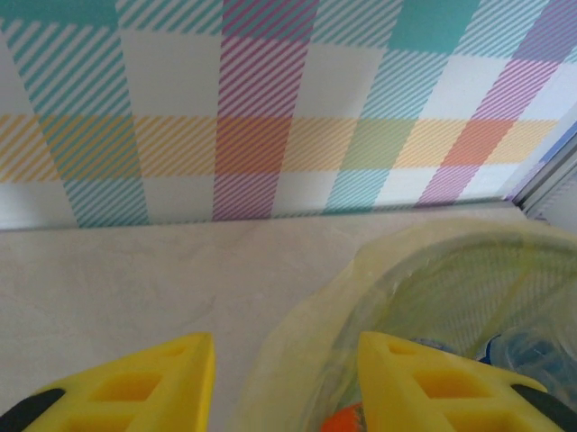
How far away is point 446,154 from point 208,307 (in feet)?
1.35

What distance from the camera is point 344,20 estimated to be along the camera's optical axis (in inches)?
13.45

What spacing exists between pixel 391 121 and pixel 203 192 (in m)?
0.26

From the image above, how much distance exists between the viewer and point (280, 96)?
0.39 metres

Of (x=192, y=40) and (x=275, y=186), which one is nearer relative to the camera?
(x=192, y=40)

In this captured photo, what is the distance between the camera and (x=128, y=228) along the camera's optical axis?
1.540ft

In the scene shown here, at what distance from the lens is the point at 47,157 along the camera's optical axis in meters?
0.38

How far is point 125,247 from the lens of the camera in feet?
1.47

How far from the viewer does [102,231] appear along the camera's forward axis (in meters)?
0.46

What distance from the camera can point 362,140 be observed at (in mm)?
472

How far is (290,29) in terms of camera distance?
33.6cm

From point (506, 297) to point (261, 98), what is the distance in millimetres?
296

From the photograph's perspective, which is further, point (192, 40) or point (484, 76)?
point (484, 76)

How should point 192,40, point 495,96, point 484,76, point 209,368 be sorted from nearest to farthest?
1. point 209,368
2. point 192,40
3. point 484,76
4. point 495,96

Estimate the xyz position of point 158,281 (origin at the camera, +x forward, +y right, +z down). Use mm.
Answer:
(429, -152, 78)

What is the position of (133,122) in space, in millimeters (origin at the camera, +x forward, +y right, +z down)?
(371, -157, -99)

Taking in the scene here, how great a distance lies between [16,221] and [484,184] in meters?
0.72

